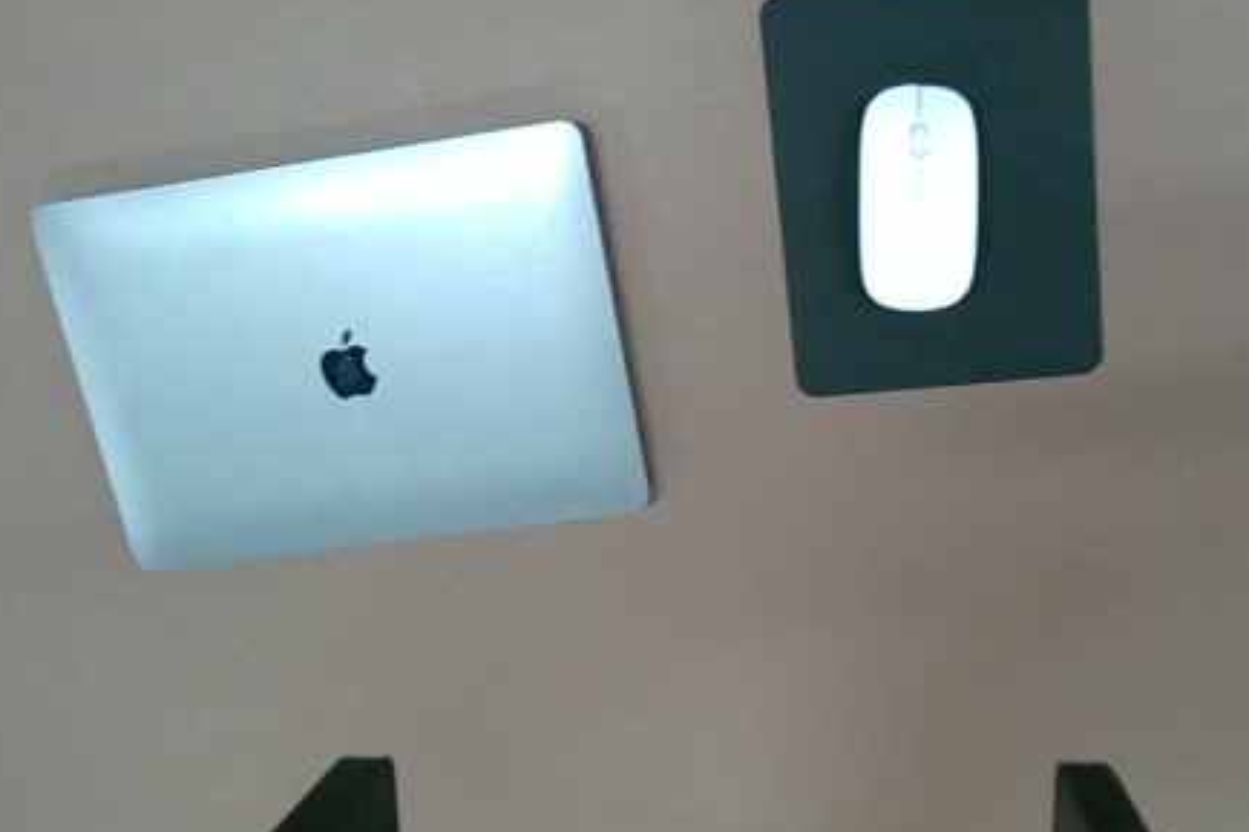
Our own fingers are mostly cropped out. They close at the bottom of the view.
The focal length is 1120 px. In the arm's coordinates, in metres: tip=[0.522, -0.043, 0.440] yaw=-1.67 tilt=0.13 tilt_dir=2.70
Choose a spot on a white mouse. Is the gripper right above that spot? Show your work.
White mouse: pixel (916, 162)
Spot straight below the gripper: (809, 343)
Gap right in the image ≈ 0.055 m
Gap up in the image ≈ 0.095 m
Image right, in the arm's axes = (cos(yaw), sin(yaw)) = (cos(-1.67), sin(-1.67)) = (-0.099, -0.995)
Image up, in the arm's axes = (-sin(yaw), cos(yaw)) = (0.995, -0.099)
Move = gap right · image right + gap up · image up = 0.055 · (-0.099, -0.995) + 0.095 · (0.995, -0.099) = (0.089, -0.064) m
New position = tip + move = (0.522, -0.043) + (0.089, -0.064) = (0.611, -0.107) m
Length of the move = √(0.089² + (-0.064)²) = 0.110 m
Lined up (within 0.02 m)? 0.110 ≥ 0.02, so no
